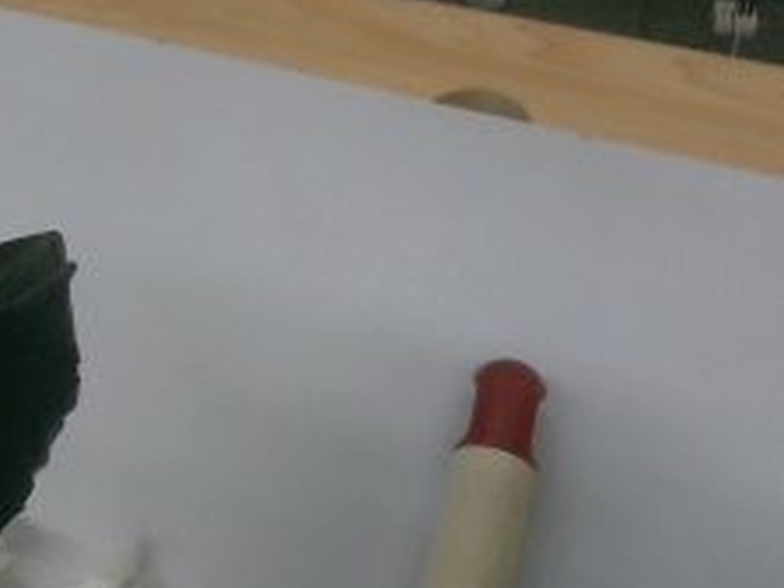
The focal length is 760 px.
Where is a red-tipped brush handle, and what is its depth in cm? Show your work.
Pixel: (488, 491)
Endpoints: (444, 496), (530, 513)
Size in pixels = sqrt((530 - 444)^2 + (513 - 496)^2) = 88 px
Real size ≈ 2.3 cm
Distance from the camera = focal length * real size / size in pixels = 760 * 2.3 / 88 = 19.9 cm
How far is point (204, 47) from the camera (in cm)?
39.1
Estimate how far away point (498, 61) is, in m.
0.376
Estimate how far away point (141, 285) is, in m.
0.270
